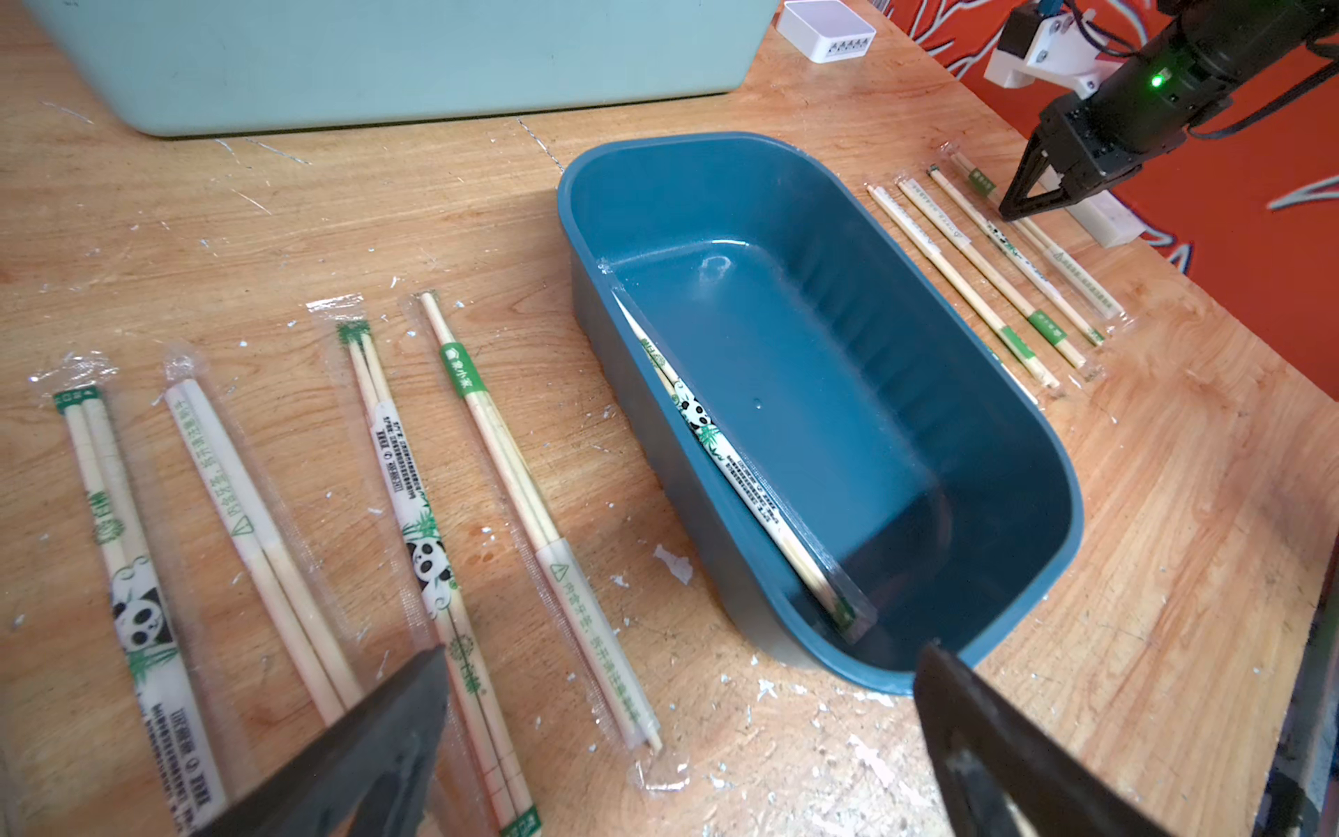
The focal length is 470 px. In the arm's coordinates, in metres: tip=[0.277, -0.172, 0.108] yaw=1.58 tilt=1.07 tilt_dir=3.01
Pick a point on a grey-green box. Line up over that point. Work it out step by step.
Grey-green box: at (244, 65)
Going straight down, the gripper lands at: (615, 697)
Offset right in the image ≈ -0.199 m
Offset up in the image ≈ 0.238 m
Image right, in the arm's axes = (cos(yaw), sin(yaw)) = (cos(1.58), sin(1.58)) = (-0.009, 1.000)
Image up, in the arm's axes = (-sin(yaw), cos(yaw)) = (-1.000, -0.009)
Move = offset right * image right + offset up * image up = -0.199 * (-0.009, 1.000) + 0.238 * (-1.000, -0.009) = (-0.236, -0.201) m
New position = tip + move = (0.277, -0.172) + (-0.236, -0.201) = (0.041, -0.373) m
Length of the move = sqrt((-0.236)^2 + (-0.201)^2) = 0.310 m
Already lined up (within 0.02 m)? 0.310 >= 0.02, so no
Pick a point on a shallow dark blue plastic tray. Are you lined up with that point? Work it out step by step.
Shallow dark blue plastic tray: at (844, 376)
Going straight down, the gripper lands at: (615, 697)
Offset right in the image ≈ 0.124 m
Offset up in the image ≈ 0.154 m
Image right, in the arm's axes = (cos(yaw), sin(yaw)) = (cos(1.58), sin(1.58)) = (-0.009, 1.000)
Image up, in the arm's axes = (-sin(yaw), cos(yaw)) = (-1.000, -0.009)
Move = offset right * image right + offset up * image up = 0.124 * (-0.009, 1.000) + 0.154 * (-1.000, -0.009) = (-0.155, 0.123) m
New position = tip + move = (0.277, -0.172) + (-0.155, 0.123) = (0.122, -0.049) m
Length of the move = sqrt((-0.155)^2 + 0.123^2) = 0.198 m
Lined up (within 0.02 m)? 0.198 >= 0.02, so no
